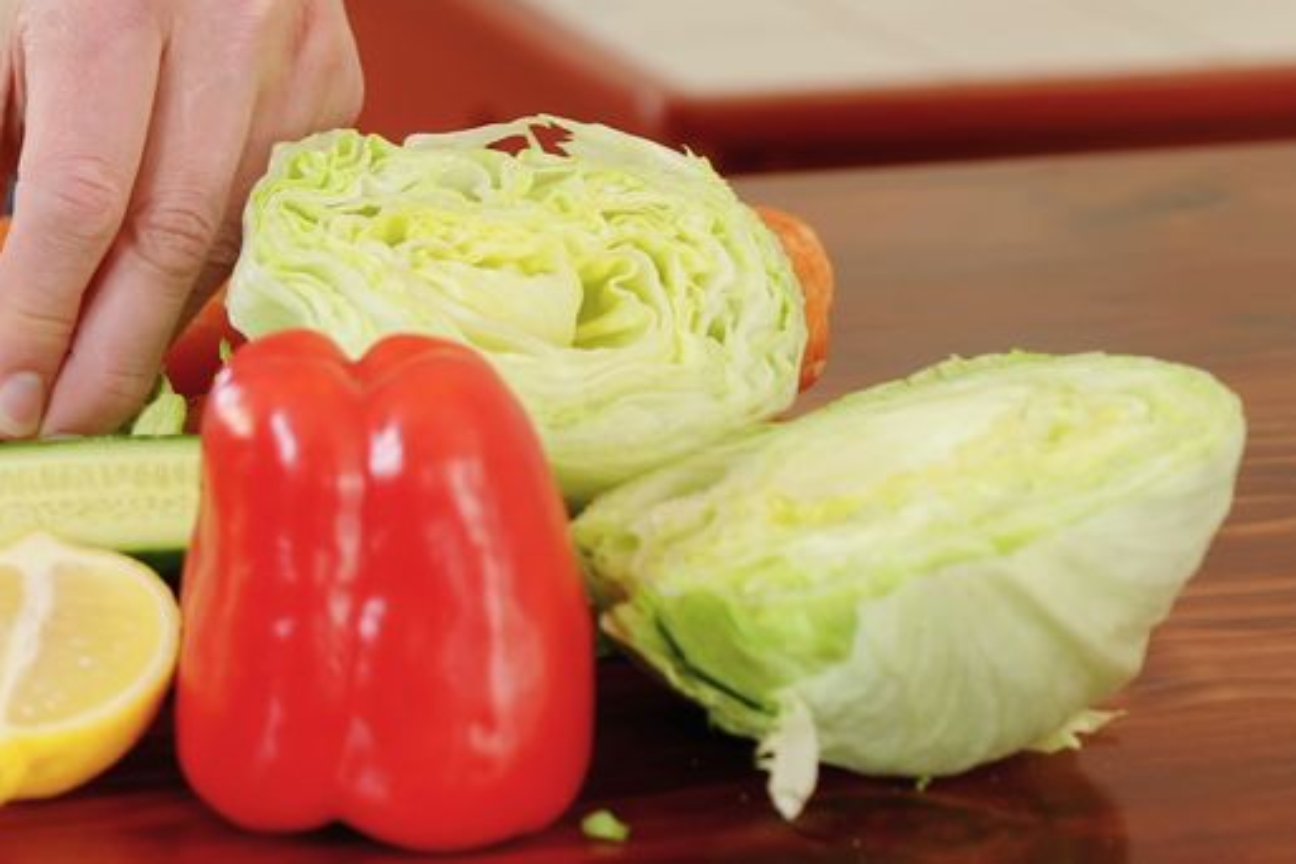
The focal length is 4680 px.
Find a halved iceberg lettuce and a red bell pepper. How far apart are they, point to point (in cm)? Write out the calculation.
Halved iceberg lettuce: at (923, 562), depth ≈ 90.3 cm
Red bell pepper: at (377, 600), depth ≈ 90.7 cm
Difference in the image plane ≈ 10.5 cm
Depth difference = 90.7 - 90.3 = 0.4 cm
Distance = sqrt(difference in the image plane^2 + depth difference^2) = sqrt(10.5^2 + 0.4^2) = 10.5 cm
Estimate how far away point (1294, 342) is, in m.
1.177
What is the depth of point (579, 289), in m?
0.987
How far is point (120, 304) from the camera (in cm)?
104.8
